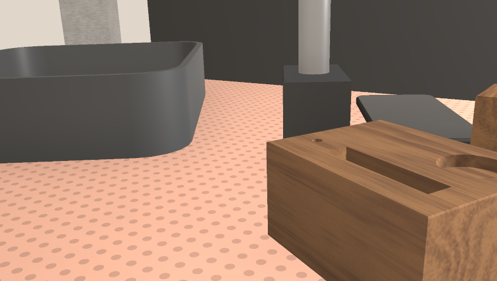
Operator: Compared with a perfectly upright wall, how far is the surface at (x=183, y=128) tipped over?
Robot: 0°.
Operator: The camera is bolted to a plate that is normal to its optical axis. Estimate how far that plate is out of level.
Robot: 73°.
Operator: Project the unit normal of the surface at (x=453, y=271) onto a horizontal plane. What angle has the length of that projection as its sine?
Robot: 90°.
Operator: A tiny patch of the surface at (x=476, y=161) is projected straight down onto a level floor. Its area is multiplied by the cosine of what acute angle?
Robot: 90°.
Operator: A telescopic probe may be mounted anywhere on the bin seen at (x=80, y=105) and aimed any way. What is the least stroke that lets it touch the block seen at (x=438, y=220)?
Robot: 5.5 inches.
